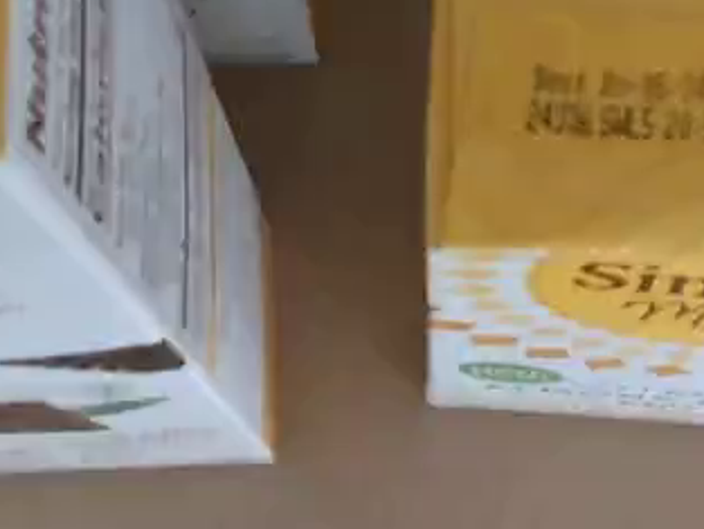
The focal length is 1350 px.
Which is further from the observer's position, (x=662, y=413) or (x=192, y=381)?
(x=662, y=413)

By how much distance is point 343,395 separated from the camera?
0.30 meters

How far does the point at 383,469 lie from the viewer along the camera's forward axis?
0.977 ft

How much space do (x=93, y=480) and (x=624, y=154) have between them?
0.17 metres

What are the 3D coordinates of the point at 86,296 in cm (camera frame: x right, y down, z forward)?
(-2.9, 0.3, 14.9)

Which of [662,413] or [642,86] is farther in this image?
[662,413]

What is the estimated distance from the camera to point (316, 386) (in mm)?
303

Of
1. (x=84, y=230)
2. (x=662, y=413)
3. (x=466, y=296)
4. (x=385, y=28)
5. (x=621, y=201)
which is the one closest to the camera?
(x=84, y=230)

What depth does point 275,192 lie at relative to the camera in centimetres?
31.5

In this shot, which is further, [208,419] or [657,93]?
[208,419]

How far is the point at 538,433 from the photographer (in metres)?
0.30

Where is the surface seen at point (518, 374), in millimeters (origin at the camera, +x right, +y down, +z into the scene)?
(31, 21, 254)

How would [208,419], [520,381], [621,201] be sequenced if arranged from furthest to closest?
[520,381] > [208,419] > [621,201]

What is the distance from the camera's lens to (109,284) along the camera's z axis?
0.15m

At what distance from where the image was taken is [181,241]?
0.609ft

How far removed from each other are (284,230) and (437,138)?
14.0cm

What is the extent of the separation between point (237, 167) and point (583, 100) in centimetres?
9.2

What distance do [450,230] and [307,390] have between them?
0.14 metres

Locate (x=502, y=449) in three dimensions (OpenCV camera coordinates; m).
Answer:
(0.033, 0.041, 0.298)

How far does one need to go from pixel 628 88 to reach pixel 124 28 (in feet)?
0.21

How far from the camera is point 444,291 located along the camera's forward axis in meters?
0.19

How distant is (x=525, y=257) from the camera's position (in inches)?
6.87

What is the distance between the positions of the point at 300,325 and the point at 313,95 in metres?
0.06
